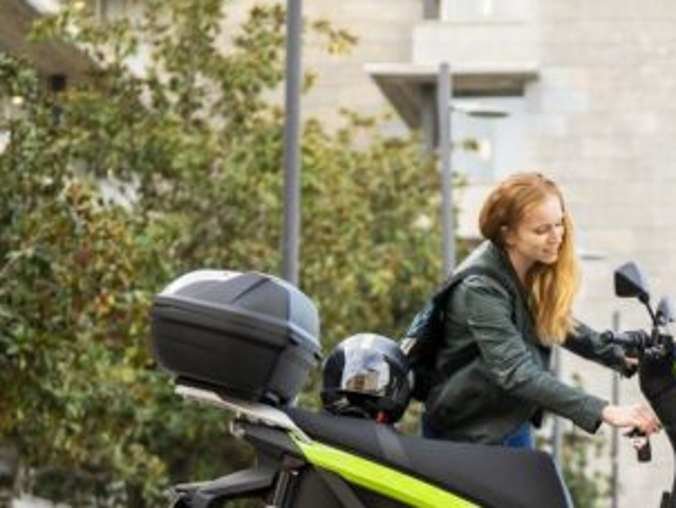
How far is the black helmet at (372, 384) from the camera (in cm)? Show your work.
Endpoints: (321, 379), (412, 379)
Actual size ~ 26.7 cm
Apparent size = 412 - 321 = 91 px
Focal length ~ 2690 px
Distance from the camera = focal length * actual size / apparent size = 2690 * 26.7 / 91 = 789.3 cm
